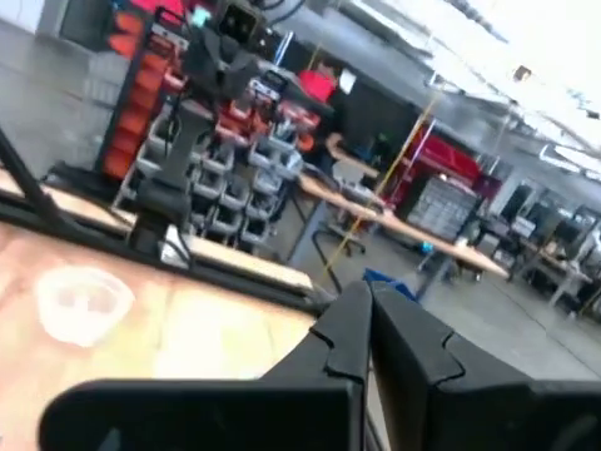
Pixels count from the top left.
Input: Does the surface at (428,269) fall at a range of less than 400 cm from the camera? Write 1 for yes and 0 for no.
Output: 1
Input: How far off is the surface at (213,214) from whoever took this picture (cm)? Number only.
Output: 222
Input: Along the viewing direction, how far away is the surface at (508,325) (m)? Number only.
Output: 4.25
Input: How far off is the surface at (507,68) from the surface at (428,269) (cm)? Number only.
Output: 287
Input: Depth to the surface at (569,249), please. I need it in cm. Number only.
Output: 512
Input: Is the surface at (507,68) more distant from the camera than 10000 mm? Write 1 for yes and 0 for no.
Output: 0
